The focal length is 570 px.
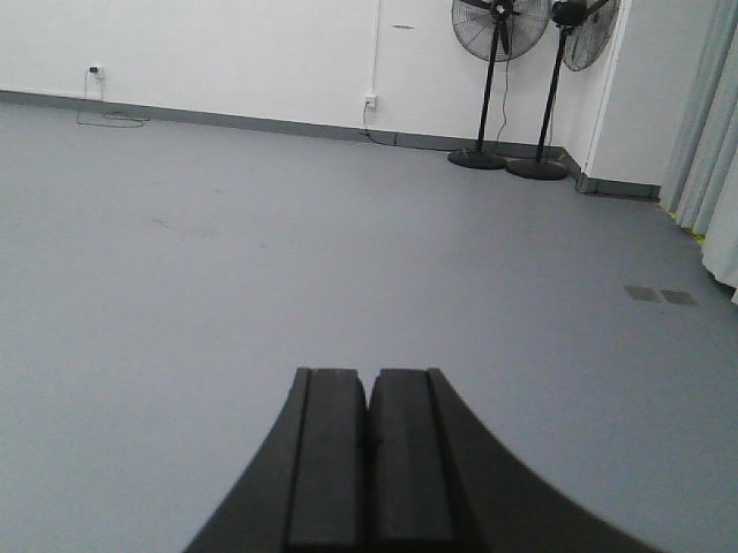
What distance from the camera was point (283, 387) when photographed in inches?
58.63

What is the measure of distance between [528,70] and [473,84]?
356 mm

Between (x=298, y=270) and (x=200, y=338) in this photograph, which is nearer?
(x=200, y=338)

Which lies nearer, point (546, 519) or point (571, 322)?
point (546, 519)

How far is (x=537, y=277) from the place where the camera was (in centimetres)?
224.8

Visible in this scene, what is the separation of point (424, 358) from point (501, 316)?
1.306ft

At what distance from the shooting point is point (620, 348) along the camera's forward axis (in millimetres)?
1818

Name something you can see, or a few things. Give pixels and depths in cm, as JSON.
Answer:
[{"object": "white wall", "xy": [231, 52], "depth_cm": 397.0}]

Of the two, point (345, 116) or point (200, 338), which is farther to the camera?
point (345, 116)

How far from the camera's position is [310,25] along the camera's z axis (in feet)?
12.54

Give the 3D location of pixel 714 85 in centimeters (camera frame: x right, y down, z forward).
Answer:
(161.1, -79.2, 272.6)

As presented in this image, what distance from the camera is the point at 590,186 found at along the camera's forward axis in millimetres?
3290

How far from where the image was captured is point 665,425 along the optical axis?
58.80 inches

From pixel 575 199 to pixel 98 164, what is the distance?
8.604 ft

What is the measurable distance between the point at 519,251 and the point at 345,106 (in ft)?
6.60

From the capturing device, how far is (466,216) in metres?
2.83

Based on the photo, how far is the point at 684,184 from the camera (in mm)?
2923

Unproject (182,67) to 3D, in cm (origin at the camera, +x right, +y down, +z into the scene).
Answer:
(-131.8, -131.5, 405.8)
